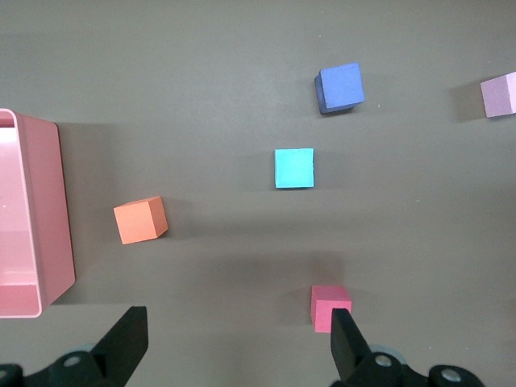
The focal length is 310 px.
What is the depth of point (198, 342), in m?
0.600
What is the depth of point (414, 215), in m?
0.555
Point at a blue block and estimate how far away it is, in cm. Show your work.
Location: (339, 89)
Edge pixels: (335, 67), (343, 109)
Span in pixels = sqrt((343 - 335)^2 + (109 - 67)^2) = 43 px
Real span ≈ 6.3 cm
Distance = focal length * real span / span in pixels = 310 * 6.3 / 43 = 45.4 cm
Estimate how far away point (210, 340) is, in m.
0.599
